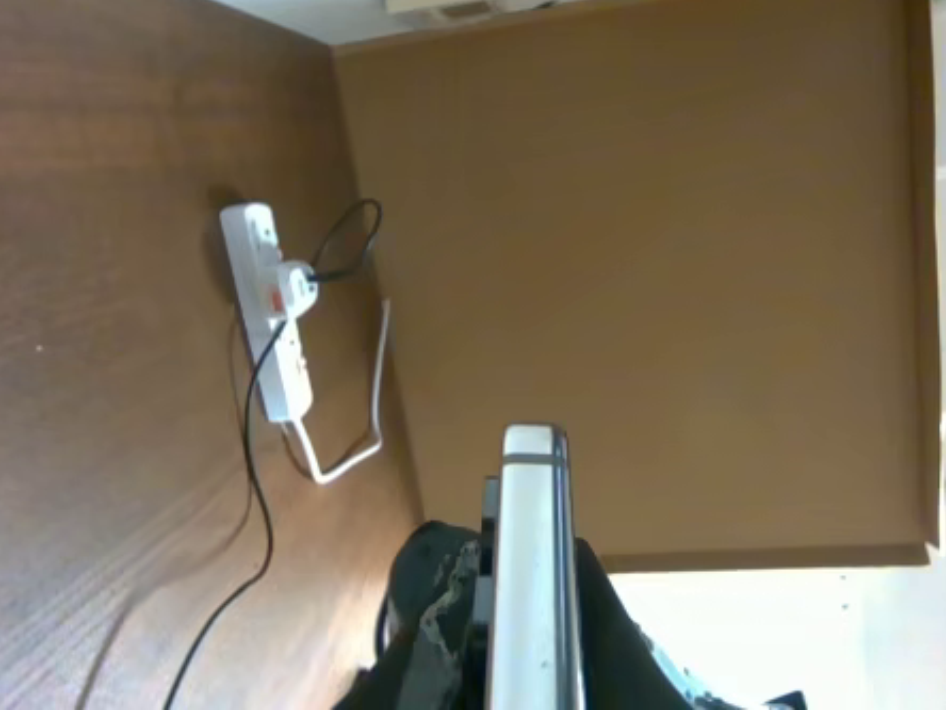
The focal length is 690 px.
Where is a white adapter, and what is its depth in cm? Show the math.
Location: (280, 293)
Endpoints: (257, 203), (304, 415)
Span in the image = √((304 - 257)² + (415 - 203)²) = 217 px
True span ≈ 20.8 cm
Depth = focal length × true span / span in the image = 690 × 20.8 / 217 = 66.1 cm
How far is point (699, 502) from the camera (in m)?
1.07
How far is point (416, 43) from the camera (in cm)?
95.4
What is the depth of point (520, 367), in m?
1.05
